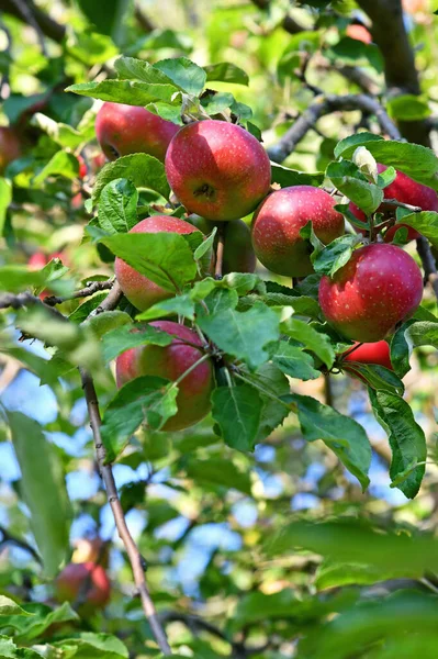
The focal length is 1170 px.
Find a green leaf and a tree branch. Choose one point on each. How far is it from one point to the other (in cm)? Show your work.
Green leaf: pixel (42, 489), depth ~ 65.1 cm
Tree branch: pixel (119, 515), depth ~ 76.0 cm
Difference across the image ~ 4.6 cm
Depth difference = 76.0 - 65.1 = 10.9 cm
Total distance = sqrt(difference across the image**2 + depth difference**2) = sqrt(4.6**2 + 10.9**2) = 11.8 cm
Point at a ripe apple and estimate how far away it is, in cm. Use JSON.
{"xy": [172, 371], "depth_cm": 82.6}
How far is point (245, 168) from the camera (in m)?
0.913
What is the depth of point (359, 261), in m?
0.885
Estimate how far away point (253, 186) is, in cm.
92.9
